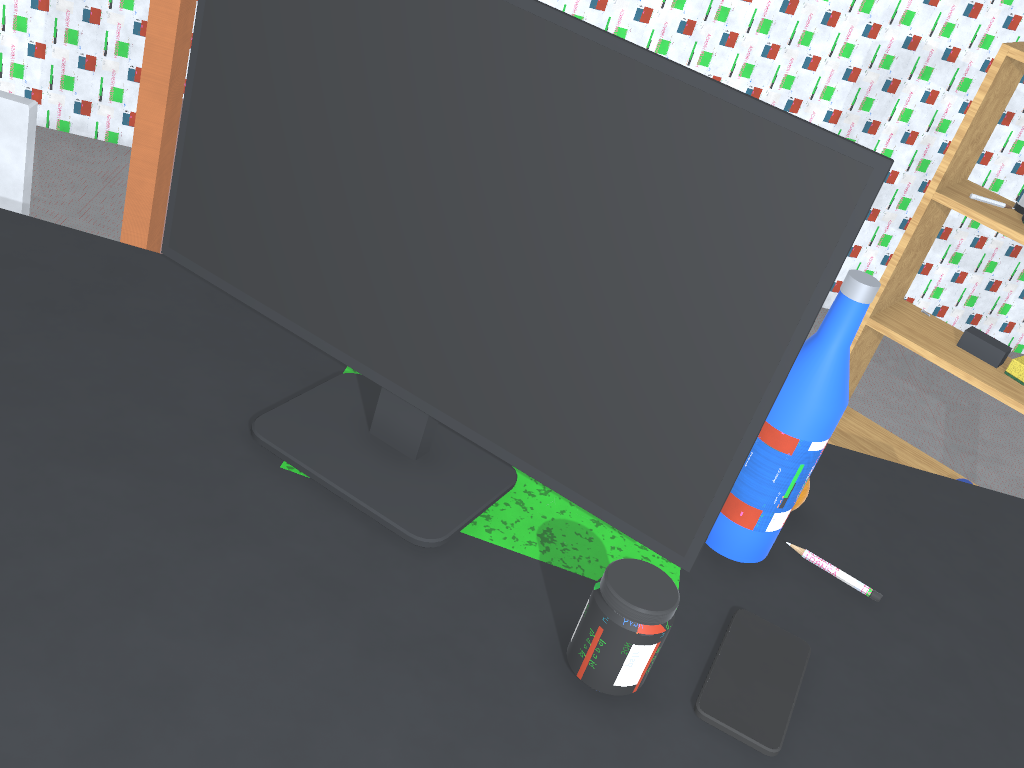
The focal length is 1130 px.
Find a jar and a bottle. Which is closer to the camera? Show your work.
Jar: at (623, 626), depth ≈ 86.1 cm
Bottle: at (794, 430), depth ≈ 102.7 cm
Compare the depths: 86.1 < 102.7
Answer: jar
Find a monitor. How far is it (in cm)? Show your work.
Pixel: (508, 253)
Endpoints: (355, 507), (574, 17)
Size in the image = √((574 − 355)² + (507 − 17)²) = 537 px
Real size ≈ 45.2 cm
Distance from the camera = focal length × real size ÷ size in the image = 1130 × 45.2 ÷ 537 = 95.1 cm
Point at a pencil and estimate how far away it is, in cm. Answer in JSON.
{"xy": [837, 573], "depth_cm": 112.7}
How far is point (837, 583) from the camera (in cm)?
112.4
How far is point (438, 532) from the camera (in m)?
0.994
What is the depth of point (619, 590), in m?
0.865
